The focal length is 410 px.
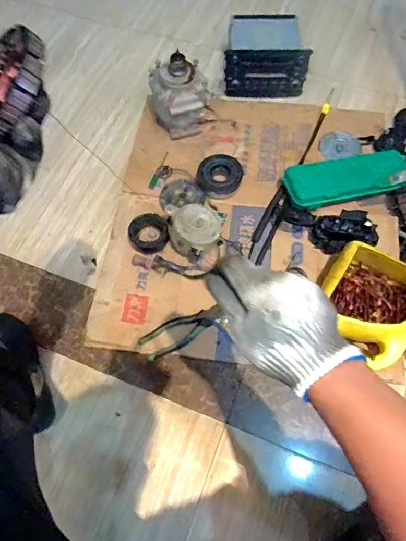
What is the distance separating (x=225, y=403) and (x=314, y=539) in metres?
0.26

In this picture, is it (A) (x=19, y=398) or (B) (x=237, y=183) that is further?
(B) (x=237, y=183)

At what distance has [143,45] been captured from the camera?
4.124ft

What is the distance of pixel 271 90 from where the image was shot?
109.0 centimetres

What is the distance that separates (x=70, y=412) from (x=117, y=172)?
56.1 cm

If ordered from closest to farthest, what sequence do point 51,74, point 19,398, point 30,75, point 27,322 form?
point 30,75 → point 19,398 → point 27,322 → point 51,74

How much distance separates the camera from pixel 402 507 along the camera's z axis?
0.866 ft

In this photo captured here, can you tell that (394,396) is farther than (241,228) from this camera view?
No

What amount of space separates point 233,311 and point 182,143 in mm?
783

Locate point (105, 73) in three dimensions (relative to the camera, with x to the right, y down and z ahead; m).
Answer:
(-0.287, -0.582, 1.208)

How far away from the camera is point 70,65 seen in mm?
1219

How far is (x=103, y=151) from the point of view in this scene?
1.05 meters

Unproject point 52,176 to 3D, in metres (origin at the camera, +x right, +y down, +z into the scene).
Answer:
(-0.375, -0.233, 1.021)

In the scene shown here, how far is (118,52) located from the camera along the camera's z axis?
1.26 m

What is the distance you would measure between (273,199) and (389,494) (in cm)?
74.9

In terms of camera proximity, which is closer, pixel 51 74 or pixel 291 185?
pixel 291 185

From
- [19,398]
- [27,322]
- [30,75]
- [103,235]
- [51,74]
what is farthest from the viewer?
[51,74]

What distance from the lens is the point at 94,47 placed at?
127.2cm

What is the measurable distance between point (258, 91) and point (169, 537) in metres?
1.03

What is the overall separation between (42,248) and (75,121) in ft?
1.22

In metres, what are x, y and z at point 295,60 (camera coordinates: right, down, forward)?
(0.233, -0.530, 1.032)

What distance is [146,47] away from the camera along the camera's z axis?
124.7 cm

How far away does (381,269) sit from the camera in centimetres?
80.2
